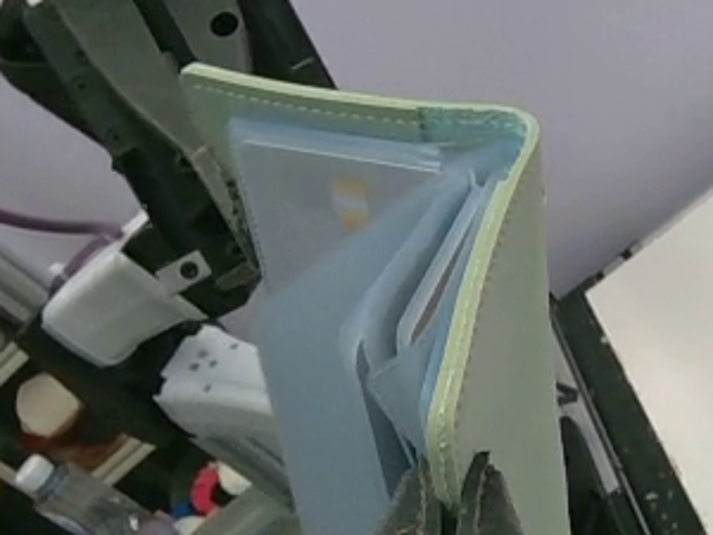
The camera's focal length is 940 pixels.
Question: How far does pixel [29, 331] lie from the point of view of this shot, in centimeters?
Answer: 62.6 centimeters

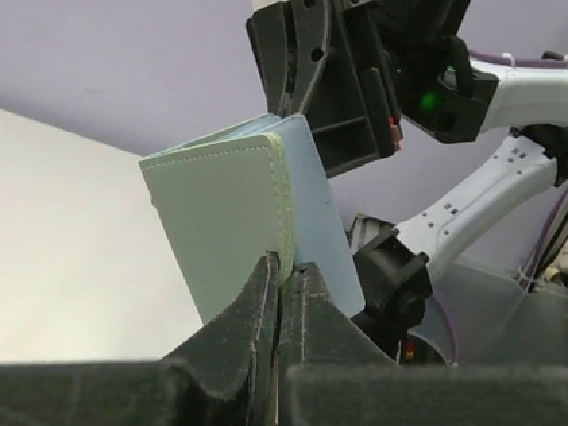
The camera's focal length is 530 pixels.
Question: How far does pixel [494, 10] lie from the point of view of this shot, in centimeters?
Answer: 69.3 centimeters

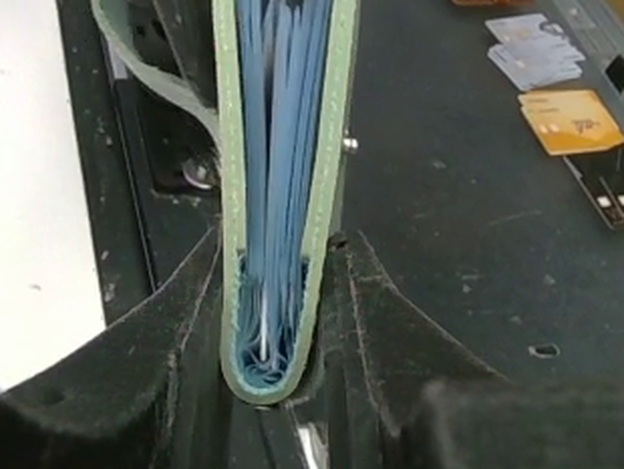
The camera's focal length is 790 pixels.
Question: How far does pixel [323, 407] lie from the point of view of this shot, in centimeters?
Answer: 48.0 centimeters

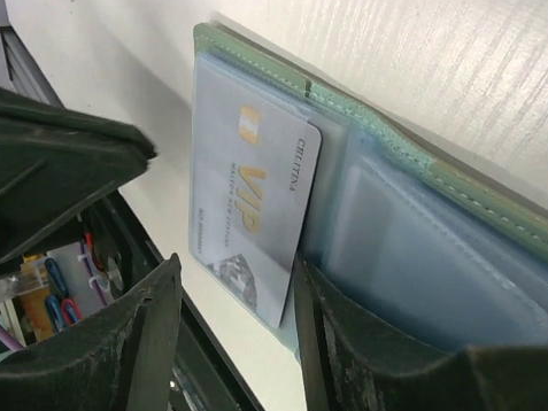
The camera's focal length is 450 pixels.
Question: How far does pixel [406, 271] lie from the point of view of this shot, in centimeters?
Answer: 10.8 centimeters

